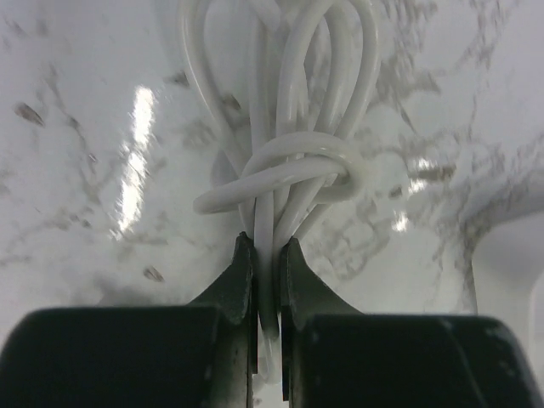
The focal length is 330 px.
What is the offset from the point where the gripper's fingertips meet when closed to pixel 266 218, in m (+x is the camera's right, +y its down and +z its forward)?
(-0.002, -0.014, -0.022)

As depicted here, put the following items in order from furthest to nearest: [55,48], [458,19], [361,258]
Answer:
[361,258]
[458,19]
[55,48]

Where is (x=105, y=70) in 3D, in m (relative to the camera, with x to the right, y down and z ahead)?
(-0.067, -0.053, 0.130)

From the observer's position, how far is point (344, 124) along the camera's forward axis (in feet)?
0.491

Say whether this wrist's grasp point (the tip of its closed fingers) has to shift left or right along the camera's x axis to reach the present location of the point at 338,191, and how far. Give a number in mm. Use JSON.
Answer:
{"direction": "right", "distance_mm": 27}

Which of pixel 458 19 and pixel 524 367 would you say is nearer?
pixel 524 367

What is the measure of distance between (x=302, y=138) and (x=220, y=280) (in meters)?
0.059

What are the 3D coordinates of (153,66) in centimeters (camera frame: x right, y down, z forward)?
(-4.9, -5.5, 13.2)

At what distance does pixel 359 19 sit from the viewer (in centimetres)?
13.9

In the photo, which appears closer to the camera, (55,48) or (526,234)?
(55,48)

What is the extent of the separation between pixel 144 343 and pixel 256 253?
0.090 m

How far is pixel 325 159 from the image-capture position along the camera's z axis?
0.125m

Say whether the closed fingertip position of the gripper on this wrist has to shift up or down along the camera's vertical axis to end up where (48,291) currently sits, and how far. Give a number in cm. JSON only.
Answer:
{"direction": "down", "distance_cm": 2.2}

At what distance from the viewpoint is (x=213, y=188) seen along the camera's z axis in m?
0.153

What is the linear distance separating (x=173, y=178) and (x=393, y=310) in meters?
0.144

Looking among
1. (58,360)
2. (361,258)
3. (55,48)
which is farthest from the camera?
(361,258)

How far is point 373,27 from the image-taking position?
0.455ft

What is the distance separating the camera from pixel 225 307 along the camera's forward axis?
7.7cm

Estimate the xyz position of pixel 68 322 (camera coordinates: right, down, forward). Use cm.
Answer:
(-2.1, 1.2, 3.4)

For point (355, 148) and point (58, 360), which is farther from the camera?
point (355, 148)

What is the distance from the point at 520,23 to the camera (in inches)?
5.93

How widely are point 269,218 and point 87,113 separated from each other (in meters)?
0.085

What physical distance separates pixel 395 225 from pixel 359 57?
86mm

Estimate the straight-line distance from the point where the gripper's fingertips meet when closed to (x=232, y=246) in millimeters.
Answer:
25

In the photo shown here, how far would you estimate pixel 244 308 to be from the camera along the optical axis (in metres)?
0.077

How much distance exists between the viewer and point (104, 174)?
143mm

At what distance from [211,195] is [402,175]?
3.74 inches
